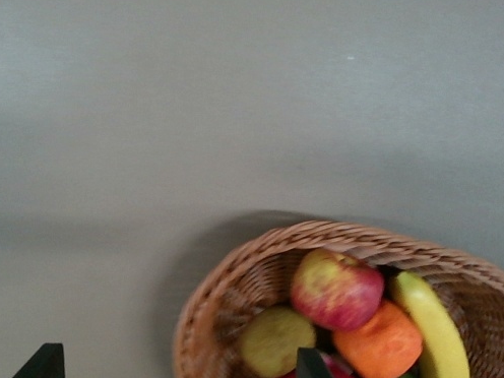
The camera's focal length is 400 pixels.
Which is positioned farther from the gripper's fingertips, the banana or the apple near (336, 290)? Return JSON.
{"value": "banana"}
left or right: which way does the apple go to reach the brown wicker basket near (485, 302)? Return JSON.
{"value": "right"}
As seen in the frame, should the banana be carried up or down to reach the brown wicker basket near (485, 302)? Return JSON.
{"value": "up"}
